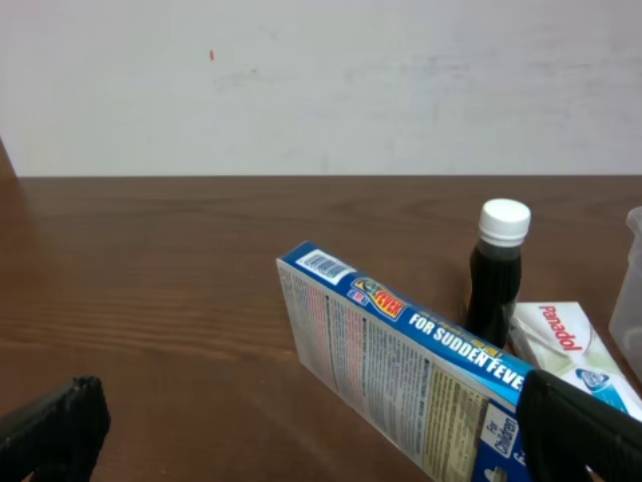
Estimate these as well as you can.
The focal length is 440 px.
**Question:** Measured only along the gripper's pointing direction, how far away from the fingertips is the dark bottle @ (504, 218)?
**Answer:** The dark bottle @ (504, 218) is 17.9 cm ahead.

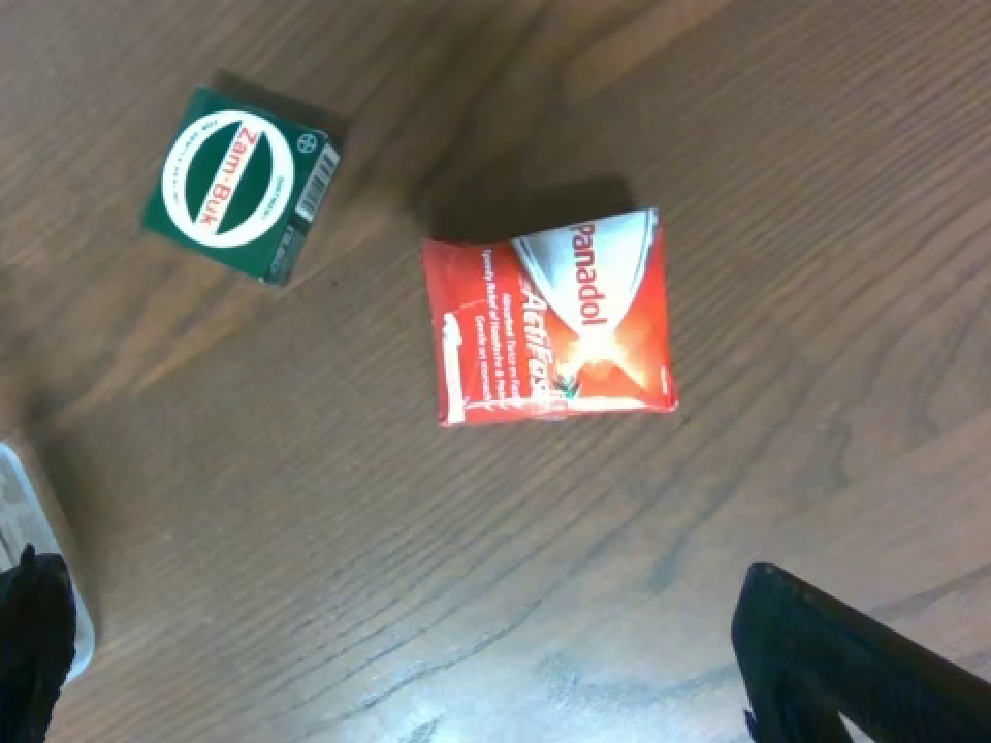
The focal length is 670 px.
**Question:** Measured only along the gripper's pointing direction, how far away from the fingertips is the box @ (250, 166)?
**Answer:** The box @ (250, 166) is 20.2 cm ahead.

